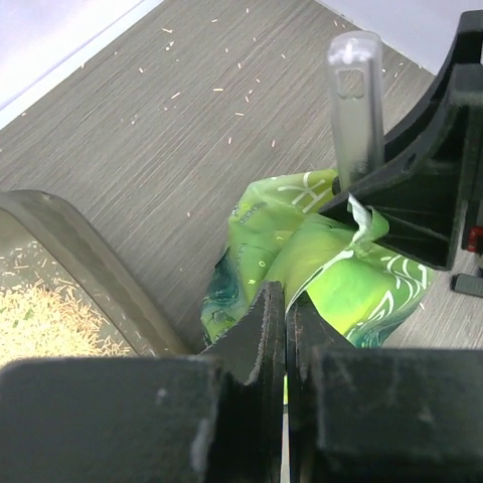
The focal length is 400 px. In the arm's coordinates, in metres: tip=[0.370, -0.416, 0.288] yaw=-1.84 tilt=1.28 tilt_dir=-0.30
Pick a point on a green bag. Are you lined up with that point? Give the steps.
Green bag: at (364, 287)
Spot straight below the gripper: (259, 365)
Offset right in the image ≈ 0.047 m
Offset up in the image ≈ 0.018 m
Image right, in the arm's axes = (cos(yaw), sin(yaw)) = (cos(-1.84), sin(-1.84)) = (-0.266, -0.964)
Image up, in the arm's axes = (-sin(yaw), cos(yaw)) = (0.964, -0.266)
Move = offset right · image right + offset up · image up = 0.047 · (-0.266, -0.964) + 0.018 · (0.964, -0.266) = (0.005, -0.050) m
Target = tip + move = (0.370, -0.416) + (0.005, -0.050) = (0.375, -0.466) m
Length of the move = √(0.005² + (-0.050)²) = 0.050 m
Lined up (within 0.02 m)? 0.050 ≥ 0.02, so no
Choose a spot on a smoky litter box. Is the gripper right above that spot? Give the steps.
Smoky litter box: at (53, 294)
Spot straight below the gripper: (259, 365)
Offset right in the image ≈ -0.205 m
Offset up in the image ≈ 0.064 m
Image right, in the arm's axes = (cos(yaw), sin(yaw)) = (cos(-1.84), sin(-1.84)) = (-0.266, -0.964)
Image up, in the arm's axes = (-sin(yaw), cos(yaw)) = (0.964, -0.266)
Move = offset right · image right + offset up · image up = -0.205 · (-0.266, -0.964) + 0.064 · (0.964, -0.266) = (0.116, 0.181) m
Target = tip + move = (0.370, -0.416) + (0.116, 0.181) = (0.486, -0.235) m
Length of the move = √(0.116² + 0.181²) = 0.215 m
Lined up (within 0.02 m)? 0.215 ≥ 0.02, so no
